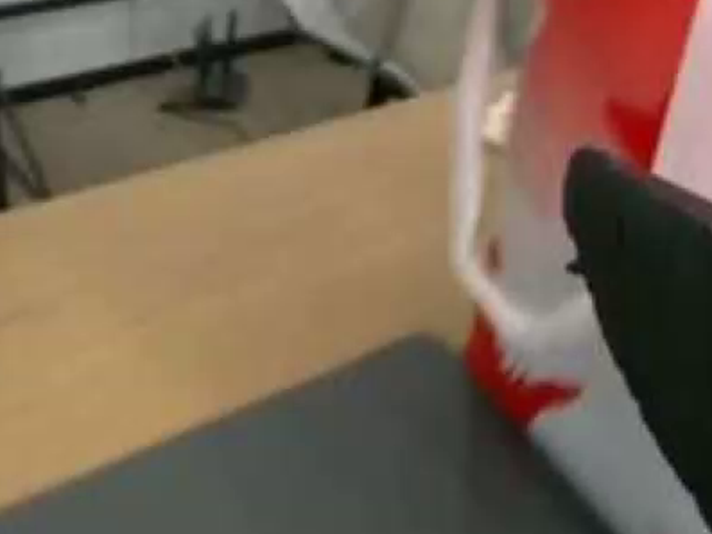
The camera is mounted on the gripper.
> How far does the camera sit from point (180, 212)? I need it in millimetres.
650 mm.
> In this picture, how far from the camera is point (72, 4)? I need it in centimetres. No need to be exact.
282 cm.
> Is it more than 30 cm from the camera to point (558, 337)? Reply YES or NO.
YES.
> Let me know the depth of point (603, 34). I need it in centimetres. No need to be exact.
31 cm.
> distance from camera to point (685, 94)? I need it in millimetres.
271 mm.
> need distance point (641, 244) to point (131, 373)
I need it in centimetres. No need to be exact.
41 cm.
